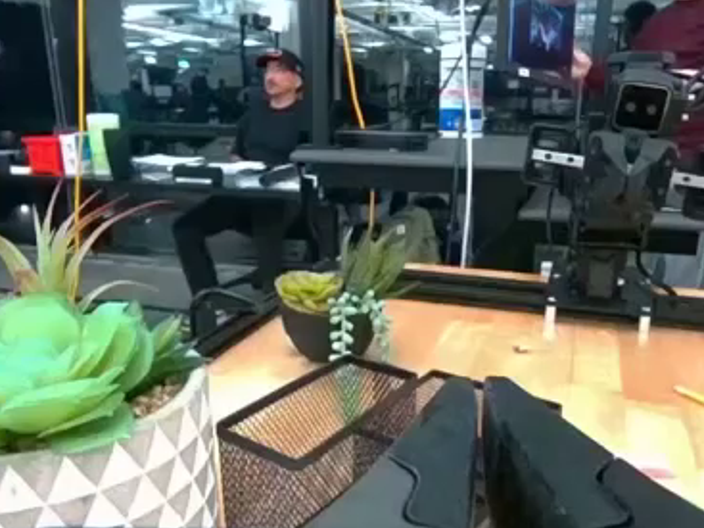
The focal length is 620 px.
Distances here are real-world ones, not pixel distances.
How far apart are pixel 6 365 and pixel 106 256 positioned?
402.4cm

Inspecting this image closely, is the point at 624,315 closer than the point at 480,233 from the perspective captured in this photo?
Yes

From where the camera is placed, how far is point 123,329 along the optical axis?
0.859 ft

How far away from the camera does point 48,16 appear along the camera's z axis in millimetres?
3919

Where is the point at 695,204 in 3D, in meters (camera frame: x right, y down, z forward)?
(0.312, -0.055, 0.540)

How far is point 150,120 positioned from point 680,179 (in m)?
3.718

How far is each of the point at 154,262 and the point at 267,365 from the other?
11.501ft

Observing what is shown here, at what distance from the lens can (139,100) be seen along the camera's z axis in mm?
3881

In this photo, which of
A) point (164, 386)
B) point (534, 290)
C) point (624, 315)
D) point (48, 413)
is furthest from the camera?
point (534, 290)

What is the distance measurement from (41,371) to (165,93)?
12.690 feet

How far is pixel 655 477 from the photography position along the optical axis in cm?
40.4

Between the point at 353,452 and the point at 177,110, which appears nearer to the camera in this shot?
the point at 353,452

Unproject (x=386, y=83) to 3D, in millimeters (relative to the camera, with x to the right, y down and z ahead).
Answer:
(189, -939, 3297)

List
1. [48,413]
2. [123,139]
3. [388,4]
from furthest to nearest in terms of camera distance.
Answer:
[388,4]
[123,139]
[48,413]

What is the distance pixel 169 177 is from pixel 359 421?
2139 mm

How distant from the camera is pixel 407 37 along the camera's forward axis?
322.6 centimetres

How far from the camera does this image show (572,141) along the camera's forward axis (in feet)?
1.877

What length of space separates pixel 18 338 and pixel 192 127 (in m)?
3.717

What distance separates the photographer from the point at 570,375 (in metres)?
0.564

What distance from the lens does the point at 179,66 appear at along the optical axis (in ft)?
12.425

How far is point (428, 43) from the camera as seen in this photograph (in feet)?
10.499

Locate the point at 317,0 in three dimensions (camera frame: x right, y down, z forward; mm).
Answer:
(-60, -484, 1182)

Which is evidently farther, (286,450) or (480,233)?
(480,233)
